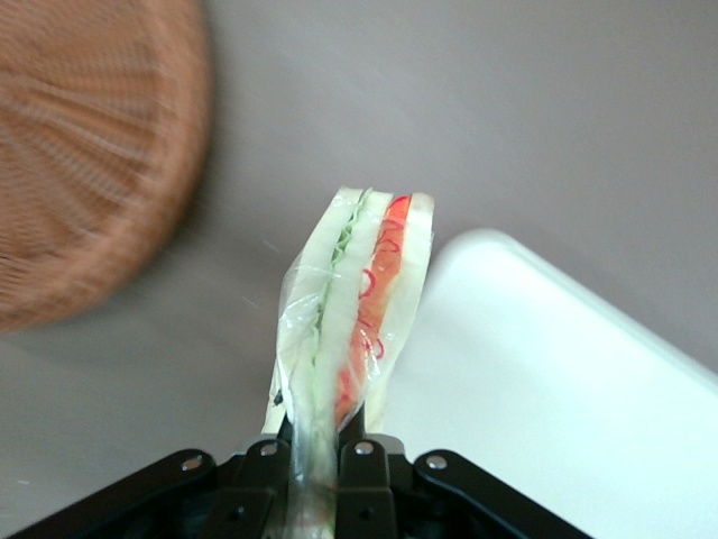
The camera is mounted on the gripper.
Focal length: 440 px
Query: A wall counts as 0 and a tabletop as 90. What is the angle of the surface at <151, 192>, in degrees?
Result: 39
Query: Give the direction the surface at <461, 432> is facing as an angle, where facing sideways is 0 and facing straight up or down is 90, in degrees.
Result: 90
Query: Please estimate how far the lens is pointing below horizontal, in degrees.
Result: 78
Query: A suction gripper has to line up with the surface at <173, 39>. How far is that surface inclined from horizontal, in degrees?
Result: 54
